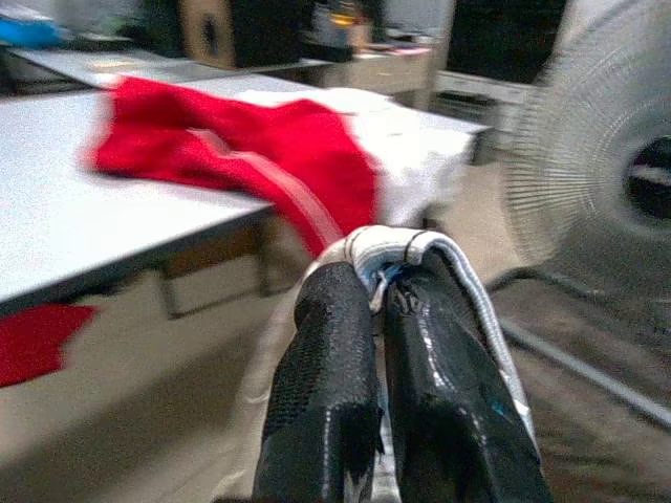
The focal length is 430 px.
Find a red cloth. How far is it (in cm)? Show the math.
Pixel: (289, 154)
Endpoints: (113, 100), (374, 201)
Apparent span = sqrt((374 - 113)**2 + (201 - 100)**2) = 280 px
Real span ~ 33.8 cm
Depth = focal length * real span / apparent span = 430 * 33.8 / 280 = 51.9 cm
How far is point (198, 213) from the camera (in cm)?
44.5
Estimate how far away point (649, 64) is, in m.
0.496
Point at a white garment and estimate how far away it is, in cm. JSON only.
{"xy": [420, 161], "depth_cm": 58.3}
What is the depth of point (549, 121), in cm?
59.7
